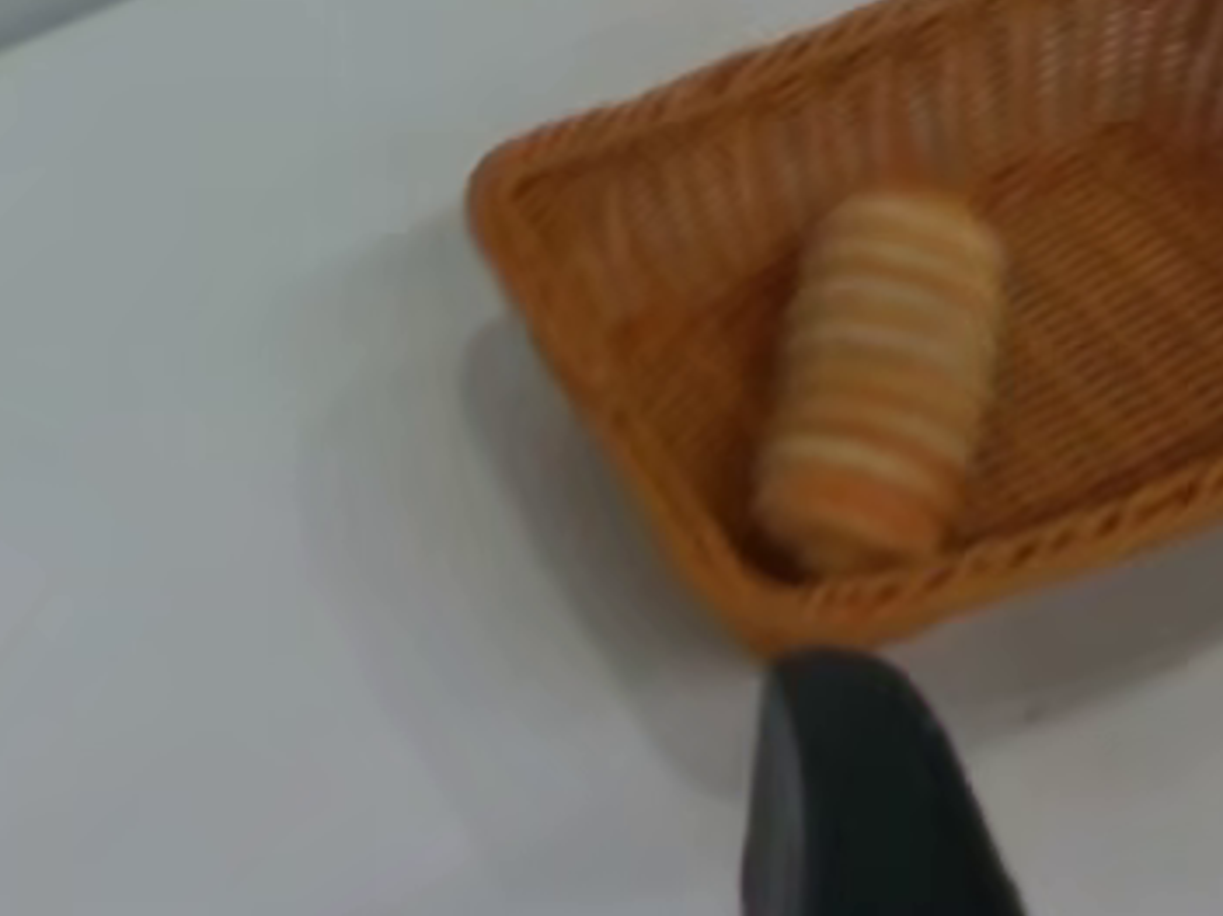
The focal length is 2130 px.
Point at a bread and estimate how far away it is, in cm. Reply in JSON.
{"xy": [879, 374], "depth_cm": 63.6}
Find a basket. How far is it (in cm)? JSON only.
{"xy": [1130, 120], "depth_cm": 73.7}
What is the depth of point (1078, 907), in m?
0.585
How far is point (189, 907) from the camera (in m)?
0.612
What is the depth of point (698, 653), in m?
0.649
